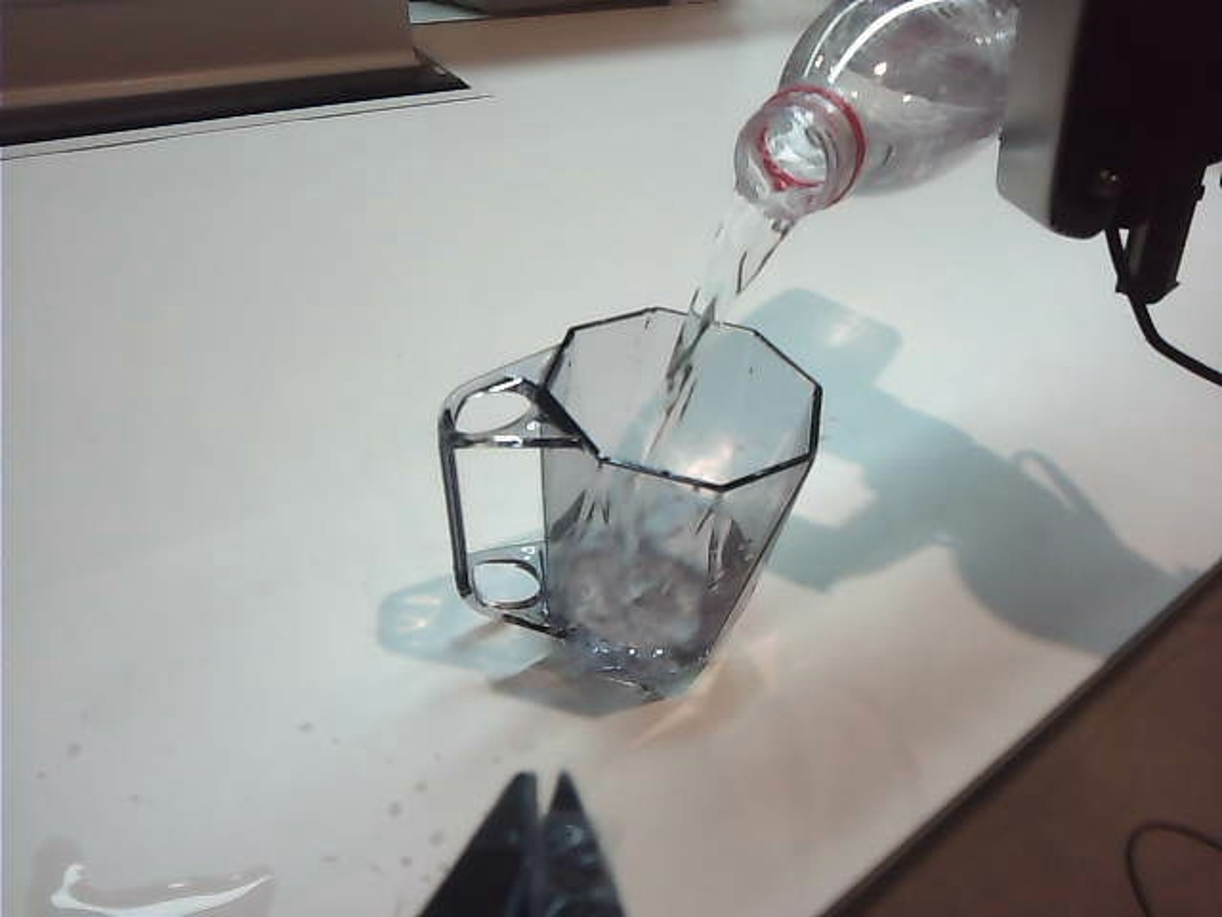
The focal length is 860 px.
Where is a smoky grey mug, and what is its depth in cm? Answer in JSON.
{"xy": [657, 495], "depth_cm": 22.0}
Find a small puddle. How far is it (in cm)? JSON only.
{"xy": [136, 887], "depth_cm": 22.4}
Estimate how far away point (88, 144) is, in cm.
51.1
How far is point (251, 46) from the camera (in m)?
0.62
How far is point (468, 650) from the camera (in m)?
0.29
